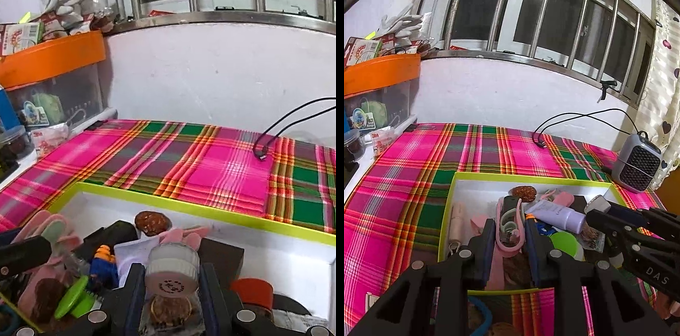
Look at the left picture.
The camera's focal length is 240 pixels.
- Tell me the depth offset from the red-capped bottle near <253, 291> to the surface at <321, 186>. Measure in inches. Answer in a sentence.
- Depth-wise, the surface at <321, 186> exceeds the red-capped bottle near <253, 291> by 5.9 in.
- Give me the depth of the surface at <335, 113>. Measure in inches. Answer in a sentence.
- The picture puts the surface at <335, 113> at a depth of 16.3 in.
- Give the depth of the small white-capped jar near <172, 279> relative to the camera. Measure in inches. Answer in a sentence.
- Along the camera's viewing axis, the small white-capped jar near <172, 279> is 4.1 in out.
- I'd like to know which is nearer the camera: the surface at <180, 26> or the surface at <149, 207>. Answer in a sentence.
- Looking at the surface at <180, 26> and the surface at <149, 207>, the camera sits closer to the surface at <149, 207>.
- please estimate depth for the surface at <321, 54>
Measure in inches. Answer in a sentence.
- As far as I can tell, the surface at <321, 54> is 14.6 in from the camera.
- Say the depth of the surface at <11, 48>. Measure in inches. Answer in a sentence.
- The camera depth at the surface at <11, 48> is 16.4 in.
